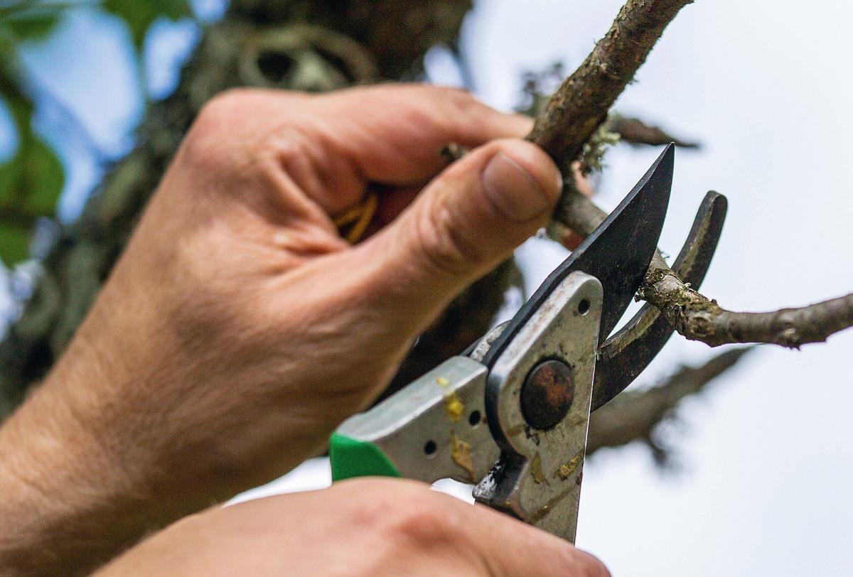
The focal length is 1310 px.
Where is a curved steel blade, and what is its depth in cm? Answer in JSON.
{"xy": [610, 253], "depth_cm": 34.4}
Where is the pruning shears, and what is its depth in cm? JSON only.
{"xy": [538, 373], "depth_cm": 33.4}
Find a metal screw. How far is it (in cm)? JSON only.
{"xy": [547, 394], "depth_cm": 33.4}
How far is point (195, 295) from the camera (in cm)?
48.6
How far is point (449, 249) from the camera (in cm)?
44.8
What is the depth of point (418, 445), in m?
0.317
